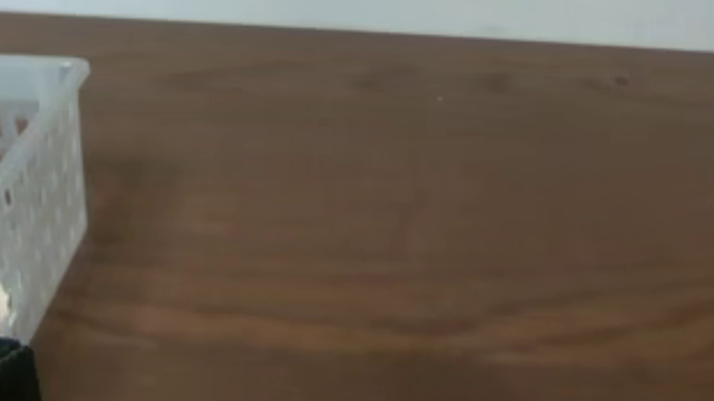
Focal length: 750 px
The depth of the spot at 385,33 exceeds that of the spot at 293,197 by 19 cm.
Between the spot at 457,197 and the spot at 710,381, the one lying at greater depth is the spot at 457,197.
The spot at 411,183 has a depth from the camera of 44 cm.
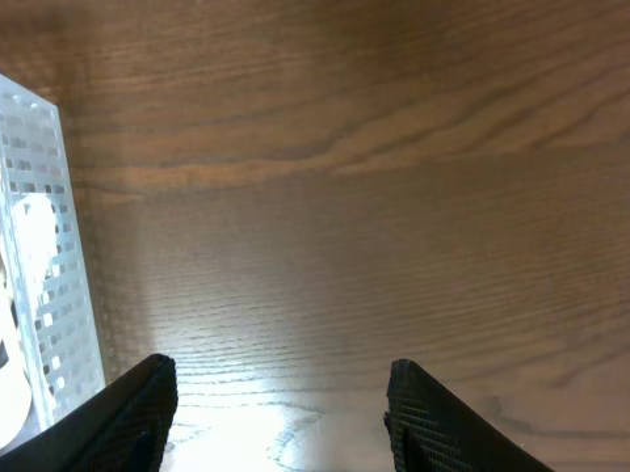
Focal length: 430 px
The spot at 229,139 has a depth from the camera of 31 cm.
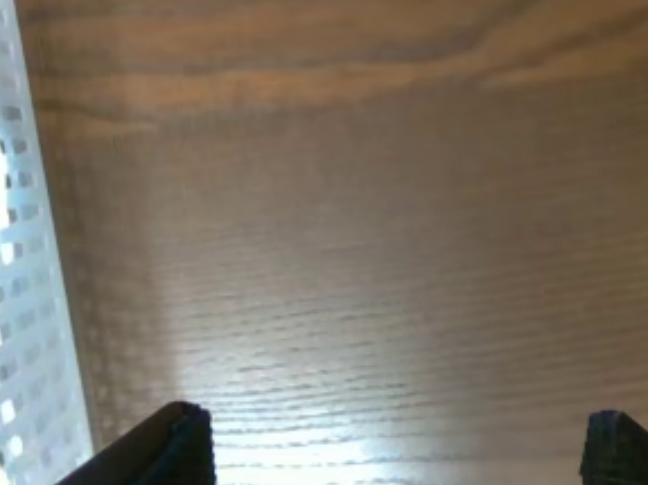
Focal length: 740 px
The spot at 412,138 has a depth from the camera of 31 cm.
